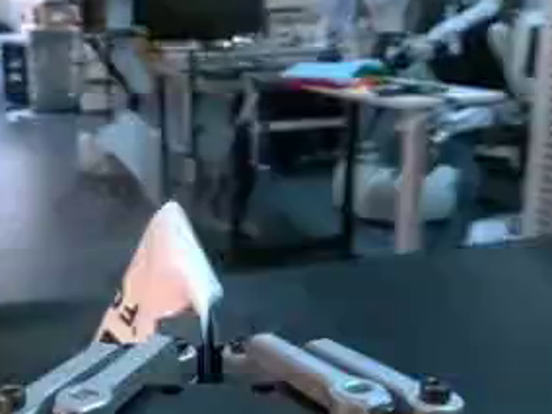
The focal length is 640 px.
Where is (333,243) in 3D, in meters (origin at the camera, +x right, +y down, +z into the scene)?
(0.234, 0.157, 2.877)

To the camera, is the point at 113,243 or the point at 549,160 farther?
the point at 113,243

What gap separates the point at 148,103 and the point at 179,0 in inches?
74.41

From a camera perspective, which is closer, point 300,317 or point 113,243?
point 300,317

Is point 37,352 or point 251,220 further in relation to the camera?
point 251,220

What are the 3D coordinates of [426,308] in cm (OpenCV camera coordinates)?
(13.4, 9.2, 62.4)

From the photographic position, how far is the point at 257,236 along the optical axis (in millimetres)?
3080

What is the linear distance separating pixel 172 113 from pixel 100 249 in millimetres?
1211

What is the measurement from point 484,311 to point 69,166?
3962mm

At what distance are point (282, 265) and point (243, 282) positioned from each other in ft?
6.561

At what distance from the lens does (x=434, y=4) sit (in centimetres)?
312.1

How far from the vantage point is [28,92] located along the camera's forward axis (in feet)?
20.948

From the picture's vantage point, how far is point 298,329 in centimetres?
57.8

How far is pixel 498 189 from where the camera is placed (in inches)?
136.94

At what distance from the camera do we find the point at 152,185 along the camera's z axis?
11.174 ft

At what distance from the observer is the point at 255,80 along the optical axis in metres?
2.340

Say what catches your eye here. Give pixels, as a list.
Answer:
- pinched cloth [164, 276]

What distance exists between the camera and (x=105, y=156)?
3.756 metres
